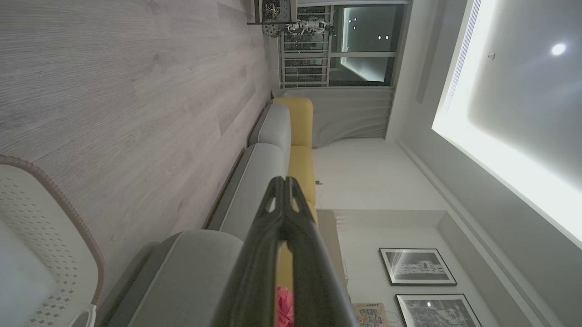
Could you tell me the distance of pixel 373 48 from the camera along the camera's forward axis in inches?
148.90

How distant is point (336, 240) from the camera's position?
2.127 m

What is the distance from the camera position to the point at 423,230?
2.669 metres

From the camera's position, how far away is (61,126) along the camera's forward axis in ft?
1.481

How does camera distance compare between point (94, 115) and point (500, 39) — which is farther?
point (500, 39)

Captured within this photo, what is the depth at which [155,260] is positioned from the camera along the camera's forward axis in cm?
63.5

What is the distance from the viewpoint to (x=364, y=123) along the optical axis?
4.025 meters

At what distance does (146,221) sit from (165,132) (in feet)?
1.065

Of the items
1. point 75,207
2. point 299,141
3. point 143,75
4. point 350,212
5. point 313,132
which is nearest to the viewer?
point 75,207

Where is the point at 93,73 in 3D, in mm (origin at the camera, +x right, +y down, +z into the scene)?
(-481, -203, 526)

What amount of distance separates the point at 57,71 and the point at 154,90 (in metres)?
0.328

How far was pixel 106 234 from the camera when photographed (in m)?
0.568

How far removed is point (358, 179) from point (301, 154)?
0.873 metres

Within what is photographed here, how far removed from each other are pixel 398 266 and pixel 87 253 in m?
2.574

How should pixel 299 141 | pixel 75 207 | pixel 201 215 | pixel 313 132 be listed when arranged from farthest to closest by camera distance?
1. pixel 313 132
2. pixel 299 141
3. pixel 201 215
4. pixel 75 207

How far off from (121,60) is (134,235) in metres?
0.522

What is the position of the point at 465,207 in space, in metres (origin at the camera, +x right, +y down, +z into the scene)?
(2.136, 0.630, 2.611)

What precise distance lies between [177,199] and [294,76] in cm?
350.4

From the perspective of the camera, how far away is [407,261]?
2289 mm

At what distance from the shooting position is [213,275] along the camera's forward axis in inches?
23.59

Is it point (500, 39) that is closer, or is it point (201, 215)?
point (201, 215)

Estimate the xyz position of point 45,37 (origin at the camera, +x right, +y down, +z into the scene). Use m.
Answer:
(-0.487, -0.237, 0.410)
